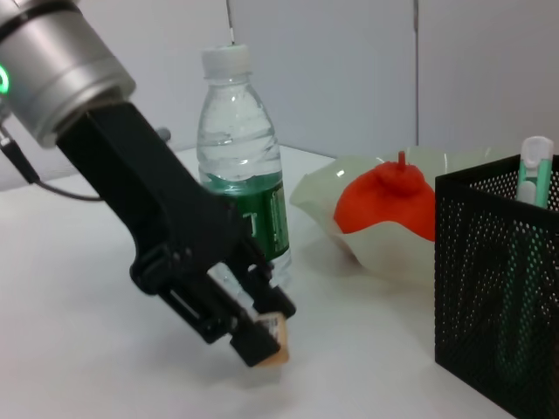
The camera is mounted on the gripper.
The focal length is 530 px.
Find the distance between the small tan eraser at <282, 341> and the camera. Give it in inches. The depth is 11.0 inches.
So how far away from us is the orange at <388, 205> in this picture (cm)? The orange at <388, 205> sits about 41.3 centimeters away.
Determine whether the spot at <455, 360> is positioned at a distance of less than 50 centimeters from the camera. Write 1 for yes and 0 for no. 1
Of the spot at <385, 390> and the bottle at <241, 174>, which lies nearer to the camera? Going with the spot at <385, 390>.
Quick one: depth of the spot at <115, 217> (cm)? It's roughly 59.9 centimeters from the lens.
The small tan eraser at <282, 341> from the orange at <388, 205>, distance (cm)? roughly 17.2 centimeters
